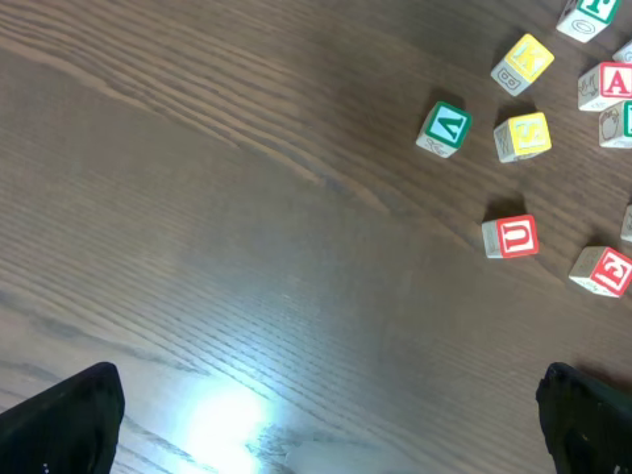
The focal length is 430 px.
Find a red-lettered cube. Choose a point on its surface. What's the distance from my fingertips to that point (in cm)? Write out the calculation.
Where the fingertips would meet: pixel (323, 388), depth ≈ 9.5 cm
Red-lettered cube: pixel (608, 80), depth ≈ 33.7 cm
Forward = object depth - fingertip depth = 33.7 - 9.5 = 24.2 cm
Right of the fingertips ≈ 22.5 cm
Down from the fingertips ≈ -15.8 cm
Total distance = √(forward² + right² + down²) = √(24.2² + 22.5² + (-15.8)²) = 36.6 cm
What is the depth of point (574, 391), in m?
0.083
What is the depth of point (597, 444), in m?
0.077
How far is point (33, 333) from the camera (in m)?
0.349
